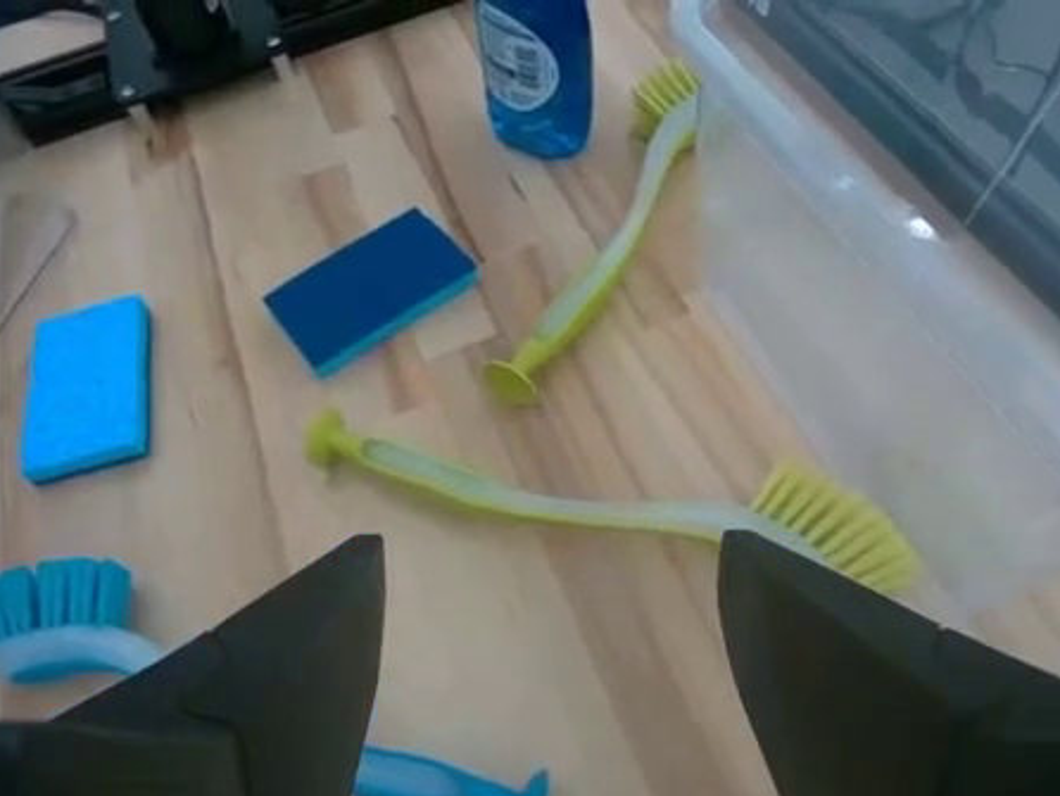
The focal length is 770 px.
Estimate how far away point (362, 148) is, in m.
0.50
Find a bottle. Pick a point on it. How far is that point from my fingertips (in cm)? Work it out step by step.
Where the fingertips would meet: at (559, 563), depth ≈ 10.9 cm
Bottle: at (516, 70), depth ≈ 43.4 cm
Forward = object depth − fingertip depth = 43.4 − 10.9 = 32.5 cm
Right of the fingertips ≈ 0.8 cm
Down from the fingertips ≈ -22.4 cm
Distance = √(forward² + right² + down²) = √(32.5² + 0.8² + (-22.4)²) = 39.5 cm
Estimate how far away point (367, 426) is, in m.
0.39
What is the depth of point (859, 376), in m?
0.29
